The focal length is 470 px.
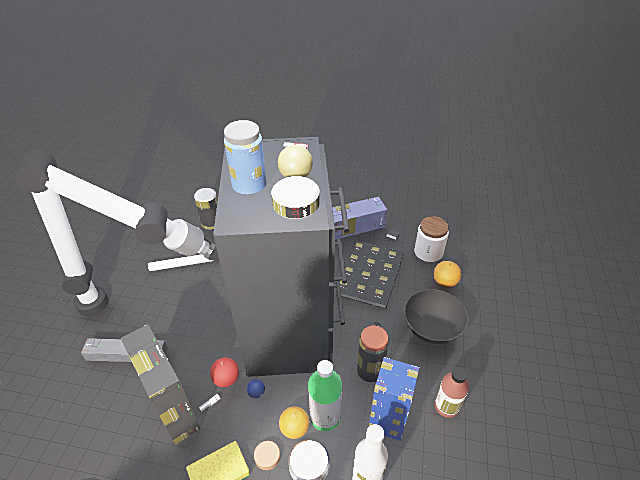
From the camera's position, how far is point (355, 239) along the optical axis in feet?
4.829

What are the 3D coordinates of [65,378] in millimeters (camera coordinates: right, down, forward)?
(-615, 334, 1145)

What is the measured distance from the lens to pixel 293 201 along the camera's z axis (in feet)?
2.671

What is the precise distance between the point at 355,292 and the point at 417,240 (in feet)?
0.815

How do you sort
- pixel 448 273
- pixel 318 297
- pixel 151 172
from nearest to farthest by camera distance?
1. pixel 318 297
2. pixel 448 273
3. pixel 151 172

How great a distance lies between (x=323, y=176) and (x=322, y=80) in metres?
1.421

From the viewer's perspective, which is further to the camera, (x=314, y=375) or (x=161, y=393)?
(x=314, y=375)

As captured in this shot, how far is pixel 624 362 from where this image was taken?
116.3cm

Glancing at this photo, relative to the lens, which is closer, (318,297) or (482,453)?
(318,297)

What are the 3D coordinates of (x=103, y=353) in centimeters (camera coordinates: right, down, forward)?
(-52.6, 27.6, 115.2)

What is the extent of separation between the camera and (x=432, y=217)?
1372 mm

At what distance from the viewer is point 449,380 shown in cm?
100.1

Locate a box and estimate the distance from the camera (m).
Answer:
[161, 383], 0.895 m

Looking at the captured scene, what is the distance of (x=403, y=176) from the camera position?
169.4 centimetres

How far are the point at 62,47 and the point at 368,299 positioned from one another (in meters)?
2.253

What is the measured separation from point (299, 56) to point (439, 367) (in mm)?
1798

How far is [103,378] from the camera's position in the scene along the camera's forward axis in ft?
3.754

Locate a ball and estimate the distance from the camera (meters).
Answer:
[295,161], 0.864 meters

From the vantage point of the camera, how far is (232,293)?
917 millimetres
